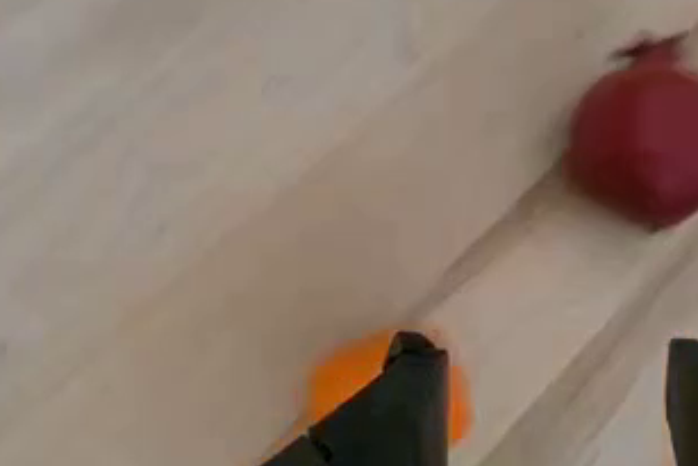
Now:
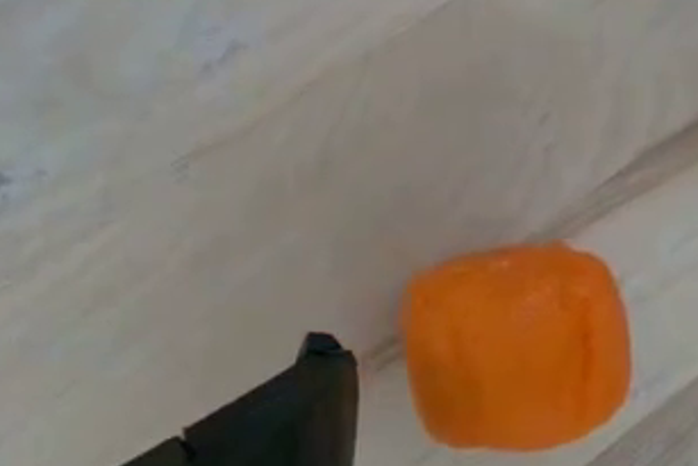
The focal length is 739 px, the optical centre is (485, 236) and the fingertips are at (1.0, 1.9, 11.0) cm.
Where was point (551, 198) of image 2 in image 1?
[411, 288]
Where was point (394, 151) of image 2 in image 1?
[292, 272]
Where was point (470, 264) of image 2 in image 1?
[353, 346]
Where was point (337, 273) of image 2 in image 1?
[266, 364]
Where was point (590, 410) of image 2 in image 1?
[450, 442]
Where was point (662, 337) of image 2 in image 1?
[503, 378]
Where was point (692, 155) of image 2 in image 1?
[504, 243]
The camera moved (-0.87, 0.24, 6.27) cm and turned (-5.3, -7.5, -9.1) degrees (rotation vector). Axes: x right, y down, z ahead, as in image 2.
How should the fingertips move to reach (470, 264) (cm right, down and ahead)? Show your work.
In image 1: (353, 346)
Lens distortion: small
Corrected for the turn = (353, 346) rotated by (5.3, 7.5, 9.1) degrees = (442, 262)
Disparity in x = 442 − 470 = -28 px
Pixels from centre = 442 − 485 = -43 px
Depth = (focal length × move right − pixels from centre × move ahead) ÷ disparity = (739 × (-0.87) − (-43) × 6.27) ÷ (-28) = (-642.93 − (-269.61)) ÷ (-28) = -373.32 ÷ (-28) = 13.3 cm
Right of the camera = (x − centre x) × depth ÷ focal length = (470 − 485) × 13.3 ÷ 739 = -0.3 cm
Down from the camera = (y − centre y) × depth ÷ focal length = (264 − 236) × 13.3 ÷ 739 = 0.5 cm
Offset = (right, down, depth) − fingertips = (-0.3, 0.5, 13.3) − (1.0, 1.9, 11.0) = (-1.3, -1.4, 2.3) cm
Between the fingers? no
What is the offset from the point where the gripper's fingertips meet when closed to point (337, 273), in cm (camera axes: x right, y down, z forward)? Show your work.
In image 1: (266, 364)
Lens distortion: small, but there's too little parallax to triangulate reliably
Depth ≈ 14.2 cm
Right of the camera = (x − centre x) × depth ÷ focal length = (337 − 485) × 14.2 ÷ 739 = -2.8 cm
Down from the camera = (y − centre y) × depth ÷ focal length = (273 − 236) × 14.2 ÷ 739 = 0.7 cm
Offset = (right, down, depth) − fingertips = (-2.8, 0.7, 14.2) − (1.0, 1.9, 11.0) = (-3.8, -1.2, 3.2) cm
Between the fingers? no
